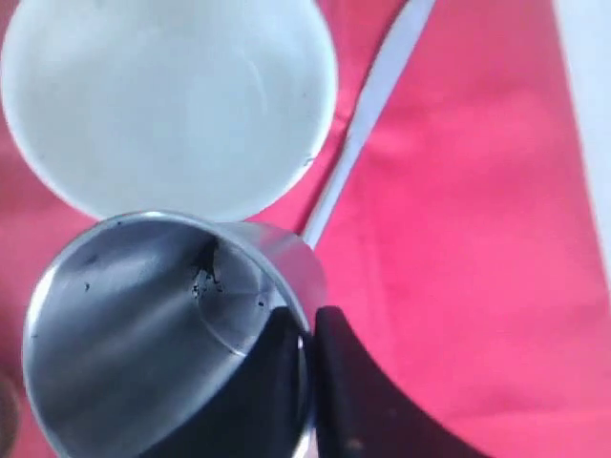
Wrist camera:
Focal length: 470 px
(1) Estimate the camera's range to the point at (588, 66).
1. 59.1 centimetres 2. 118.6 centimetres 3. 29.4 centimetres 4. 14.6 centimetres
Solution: 3.
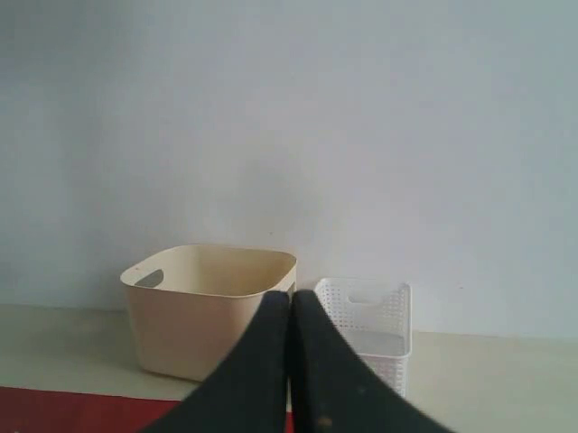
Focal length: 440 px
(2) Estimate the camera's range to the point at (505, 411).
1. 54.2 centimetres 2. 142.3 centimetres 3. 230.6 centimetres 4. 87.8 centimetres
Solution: 1.
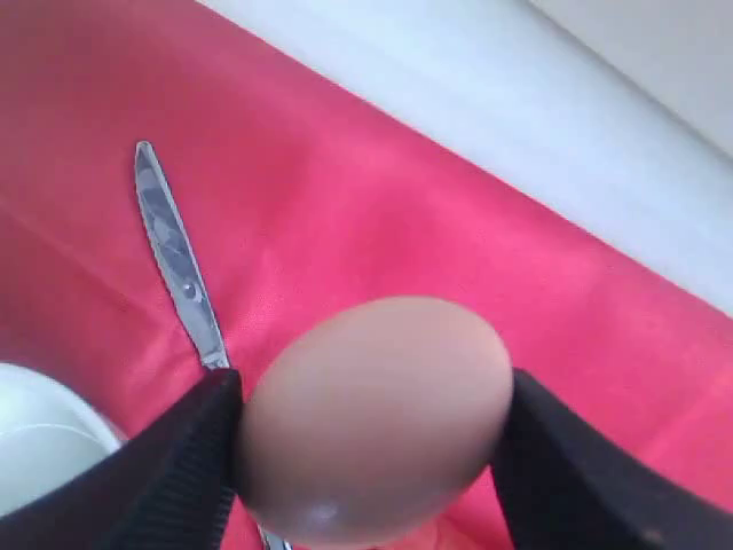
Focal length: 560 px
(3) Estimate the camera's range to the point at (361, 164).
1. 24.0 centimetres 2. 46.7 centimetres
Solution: 1.
